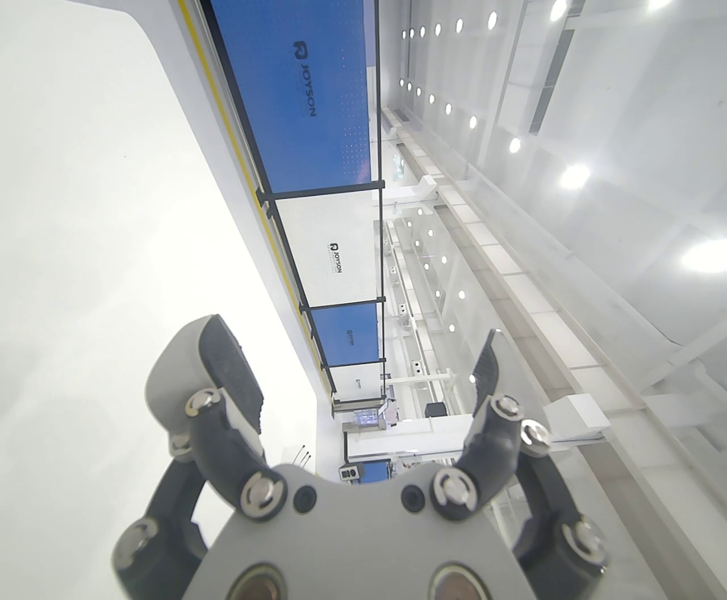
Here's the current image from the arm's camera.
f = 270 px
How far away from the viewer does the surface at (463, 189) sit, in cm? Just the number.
572.1
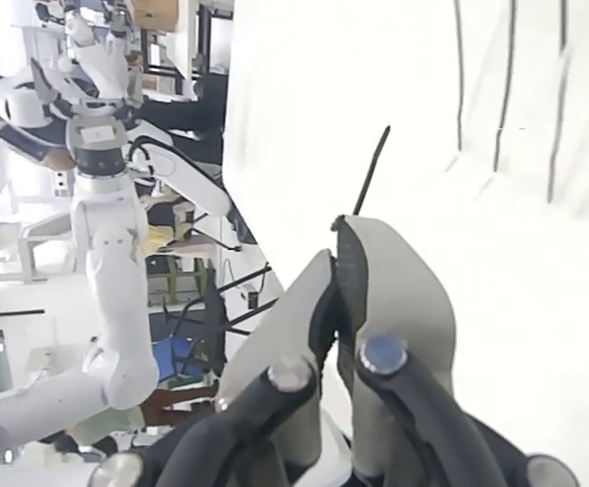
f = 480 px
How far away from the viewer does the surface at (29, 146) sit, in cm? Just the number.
186.2
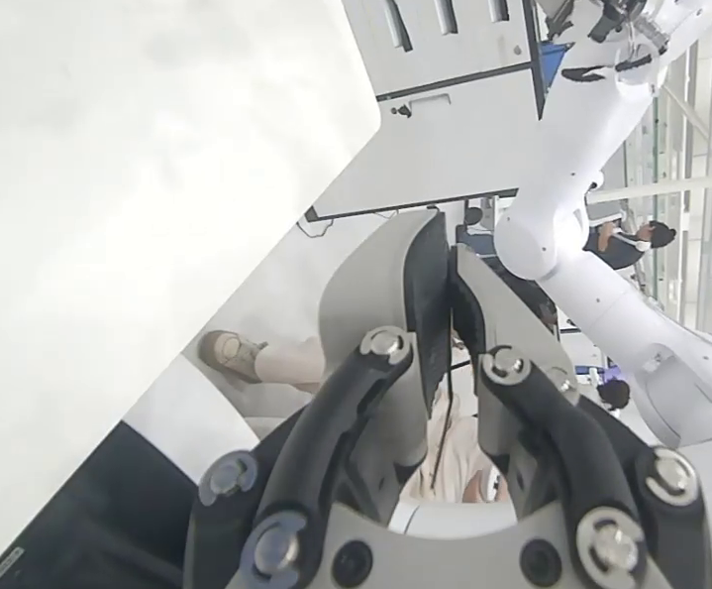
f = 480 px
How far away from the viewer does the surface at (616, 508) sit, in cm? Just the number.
6.2
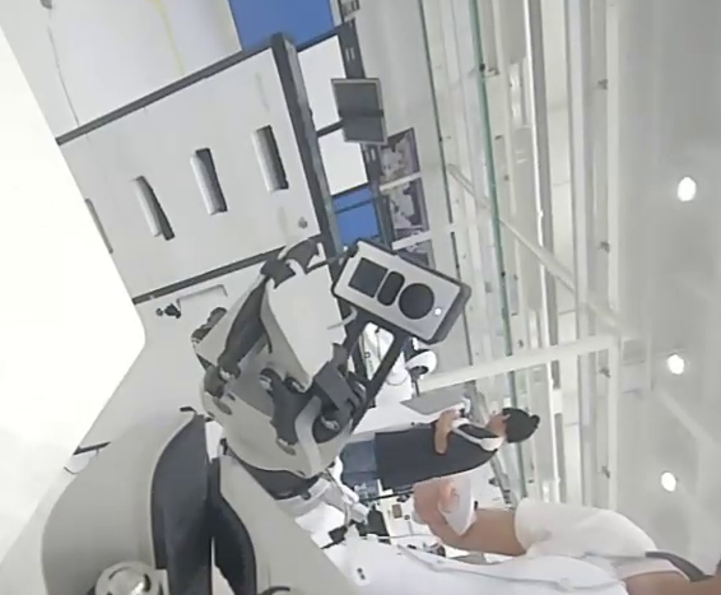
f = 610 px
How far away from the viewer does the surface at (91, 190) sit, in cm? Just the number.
121.8
